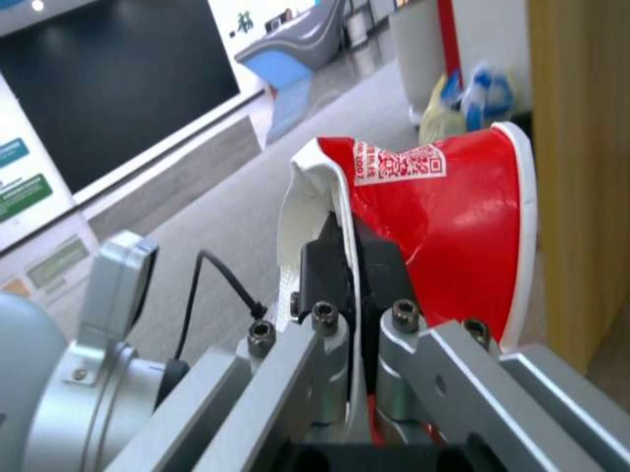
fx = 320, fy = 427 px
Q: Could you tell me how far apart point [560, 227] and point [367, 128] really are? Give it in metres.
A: 1.853 m
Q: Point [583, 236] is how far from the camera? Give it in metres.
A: 0.461 m
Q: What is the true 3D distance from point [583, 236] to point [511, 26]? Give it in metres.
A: 0.699 m
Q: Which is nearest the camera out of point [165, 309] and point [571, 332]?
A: Point [571, 332]
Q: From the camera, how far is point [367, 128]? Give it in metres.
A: 2.198 m
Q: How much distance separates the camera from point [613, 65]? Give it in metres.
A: 0.436 m
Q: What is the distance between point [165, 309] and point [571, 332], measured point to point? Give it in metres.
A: 1.484 m
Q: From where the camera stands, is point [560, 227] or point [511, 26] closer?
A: Point [560, 227]
